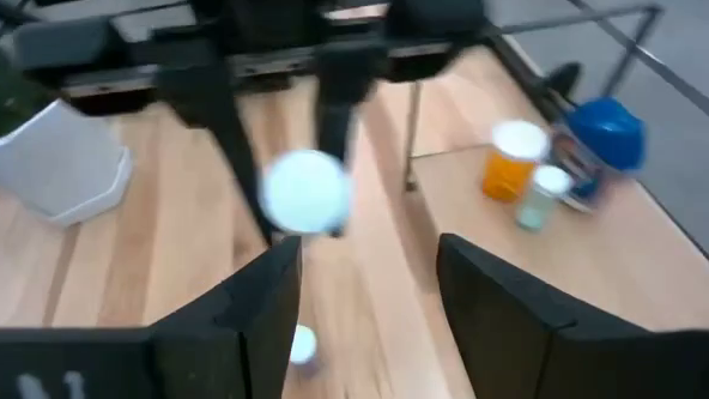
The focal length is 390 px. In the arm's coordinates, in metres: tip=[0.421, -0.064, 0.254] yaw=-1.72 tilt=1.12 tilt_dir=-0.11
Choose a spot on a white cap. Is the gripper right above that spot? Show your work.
White cap: at (519, 137)
Going straight down, the gripper lands: below the image
Offset right in the image: about 0.134 m
Offset up in the image: about 0.193 m
Image right, in the arm's axes = (cos(yaw), sin(yaw)) = (cos(-1.72), sin(-1.72)) = (-0.149, -0.989)
Image up, in the arm's axes = (-sin(yaw), cos(yaw)) = (0.989, -0.149)
Move = offset right * image right + offset up * image up = 0.134 * (-0.149, -0.989) + 0.193 * (0.989, -0.149) = (0.171, -0.161) m
Target = tip + move = (0.421, -0.064) + (0.171, -0.161) = (0.592, -0.225) m
Length of the move = sqrt(0.171^2 + (-0.161)^2) = 0.235 m
Lined up (within 0.02 m)? 0.235 >= 0.02, so no
